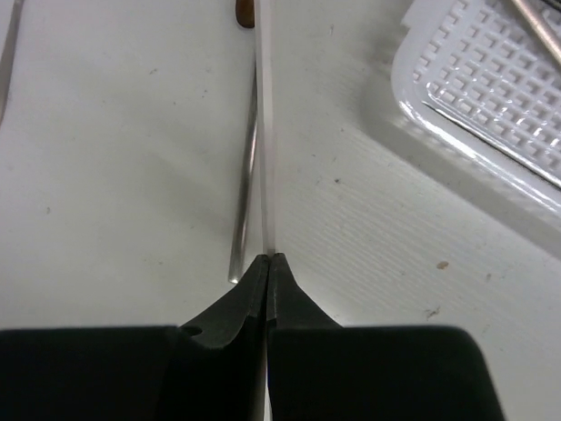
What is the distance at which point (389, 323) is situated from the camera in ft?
0.634

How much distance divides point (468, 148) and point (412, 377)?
0.557 feet

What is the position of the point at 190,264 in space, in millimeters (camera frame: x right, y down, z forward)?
(-50, 30, 200)

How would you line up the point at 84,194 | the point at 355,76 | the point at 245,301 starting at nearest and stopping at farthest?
1. the point at 245,301
2. the point at 355,76
3. the point at 84,194

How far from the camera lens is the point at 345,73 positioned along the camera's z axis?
0.176 meters

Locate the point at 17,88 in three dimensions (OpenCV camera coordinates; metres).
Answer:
(-0.142, -0.066, 0.195)

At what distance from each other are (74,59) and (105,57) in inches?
0.68

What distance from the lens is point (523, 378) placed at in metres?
0.190

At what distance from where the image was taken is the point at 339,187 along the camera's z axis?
0.185 meters

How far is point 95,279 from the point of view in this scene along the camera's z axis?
8.20 inches

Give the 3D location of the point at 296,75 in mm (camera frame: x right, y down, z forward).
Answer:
(8, -67, 178)

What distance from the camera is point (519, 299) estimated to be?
183mm

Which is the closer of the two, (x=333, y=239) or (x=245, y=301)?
(x=245, y=301)

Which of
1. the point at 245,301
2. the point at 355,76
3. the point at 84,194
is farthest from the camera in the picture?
the point at 84,194

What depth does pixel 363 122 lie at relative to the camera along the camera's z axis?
178 mm

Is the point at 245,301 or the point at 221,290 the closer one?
the point at 245,301

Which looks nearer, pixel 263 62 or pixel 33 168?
pixel 263 62

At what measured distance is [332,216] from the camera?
0.187 metres

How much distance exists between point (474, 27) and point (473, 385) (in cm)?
18.1

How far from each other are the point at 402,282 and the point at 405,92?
3.80 inches

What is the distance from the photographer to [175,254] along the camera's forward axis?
0.200m

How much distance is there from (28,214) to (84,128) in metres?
0.062

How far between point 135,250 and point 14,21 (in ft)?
0.443
